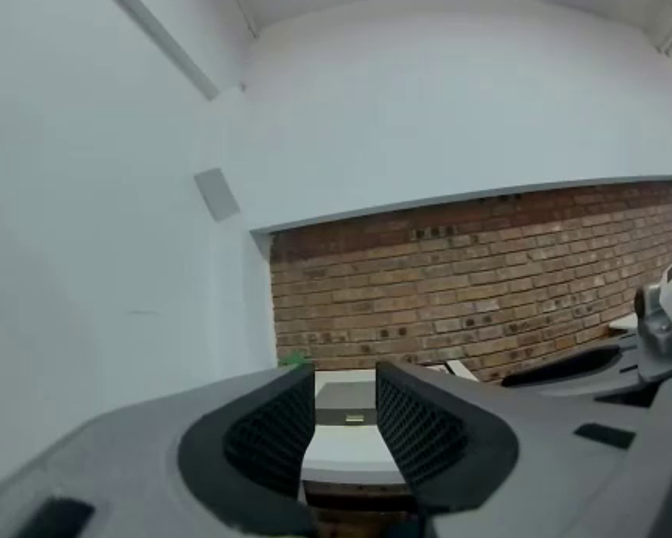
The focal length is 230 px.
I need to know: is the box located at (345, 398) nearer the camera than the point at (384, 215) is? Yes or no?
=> Yes.
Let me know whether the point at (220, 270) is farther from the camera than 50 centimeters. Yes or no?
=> Yes.
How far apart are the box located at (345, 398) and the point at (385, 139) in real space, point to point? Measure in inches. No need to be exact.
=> 39 inches.
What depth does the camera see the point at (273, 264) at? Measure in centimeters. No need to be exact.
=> 115 centimeters.
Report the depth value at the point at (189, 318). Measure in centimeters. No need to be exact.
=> 79 centimeters.
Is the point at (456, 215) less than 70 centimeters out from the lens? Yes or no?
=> No.
